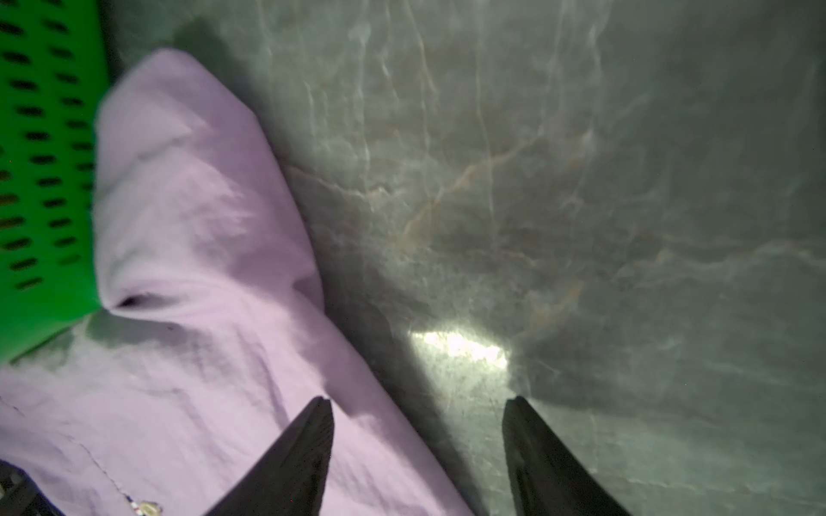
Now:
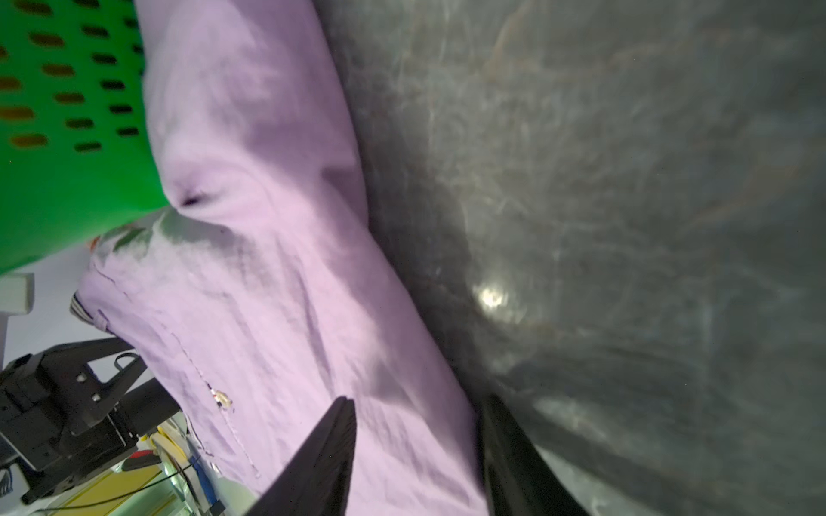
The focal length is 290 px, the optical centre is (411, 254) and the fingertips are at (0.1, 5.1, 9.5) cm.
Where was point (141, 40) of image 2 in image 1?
[94, 178]
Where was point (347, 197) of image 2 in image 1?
[313, 300]
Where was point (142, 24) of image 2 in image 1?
[100, 167]
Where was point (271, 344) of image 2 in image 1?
[229, 431]
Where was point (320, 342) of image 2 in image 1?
[285, 416]
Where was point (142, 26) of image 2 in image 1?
[99, 168]
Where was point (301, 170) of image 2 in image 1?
[277, 285]
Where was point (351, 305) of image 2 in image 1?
[320, 380]
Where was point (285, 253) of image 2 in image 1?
[246, 342]
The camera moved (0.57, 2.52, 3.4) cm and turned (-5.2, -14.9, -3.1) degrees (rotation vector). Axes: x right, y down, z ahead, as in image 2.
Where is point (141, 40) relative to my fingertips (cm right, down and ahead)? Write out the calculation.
Match in image 1: (94, 178)
Lens distortion: small
Without the rotation = (94, 178) rotated by (5.2, 14.9, 3.1) degrees = (224, 155)
Shift in y = 155 - 40 = 115 px
Pixels from centre = 155 - 254 = -99 px
Depth = (focal length * move down - pixels from centre * move ahead) / shift = (290 * 2.52 - (-99) * 3.4) / 115 = (730.8 - (-336.6)) / 115 = 1067.4 / 115 = 9.3 cm
Right of the camera ≈ -8.7 cm
Down from the camera ≈ -6.4 cm
Offset = (right, down, depth) - fingertips = (-8.7, -6.4, 9.3) - (0.1, 5.1, 9.5) = (-8.8, -11.5, -0.2) cm
Between the fingers? no
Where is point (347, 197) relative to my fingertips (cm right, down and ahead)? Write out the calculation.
Match in image 1: (313, 300)
Lens distortion: small, but non-square pixels can throw off triangulation
Depth by eye ≈ 8.8 cm
Right of the camera = (x - centre x) * depth / focal length = (347 - 411) * 8.8 / 290 = -1.9 cm
Down from the camera = (y - centre y) * depth / focal length = (197 - 254) * 8.8 / 290 = -1.7 cm
Offset = (right, down, depth) - fingertips = (-1.9, -1.7, 8.8) - (0.1, 5.1, 9.5) = (-2.0, -6.8, -0.7) cm
Between the fingers? no
